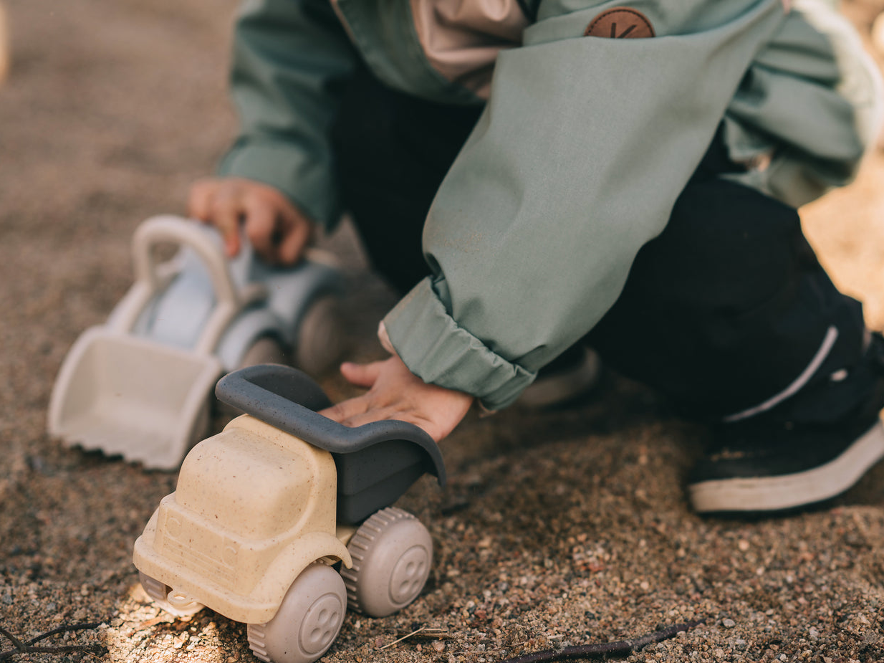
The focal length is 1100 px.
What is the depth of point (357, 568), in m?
0.55
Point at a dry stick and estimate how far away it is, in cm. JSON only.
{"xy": [588, 649], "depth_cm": 55.4}
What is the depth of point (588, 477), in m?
0.70
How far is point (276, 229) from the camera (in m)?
0.82
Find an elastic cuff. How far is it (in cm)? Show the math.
Location: (450, 351)
Endpoints: (392, 309), (514, 398)
Apparent span = sqrt((514 - 392)**2 + (398 - 309)**2) = 151 px
True span ~ 7.7 cm
Distance = focal length * true span / apparent span = 1100 * 7.7 / 151 = 56.1 cm
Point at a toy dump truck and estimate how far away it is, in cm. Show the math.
Location: (289, 520)
Endpoints: (152, 598), (431, 442)
Apparent span = sqrt((431 - 152)**2 + (598 - 442)**2) = 320 px
True span ~ 15.3 cm
Distance = focal length * true span / apparent span = 1100 * 15.3 / 320 = 52.6 cm
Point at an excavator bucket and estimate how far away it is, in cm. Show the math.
Location: (132, 396)
Endpoints: (54, 390), (209, 405)
Apparent span = sqrt((209 - 54)**2 + (405 - 390)**2) = 156 px
True span ~ 10.4 cm
Distance = focal length * true span / apparent span = 1100 * 10.4 / 156 = 73.3 cm
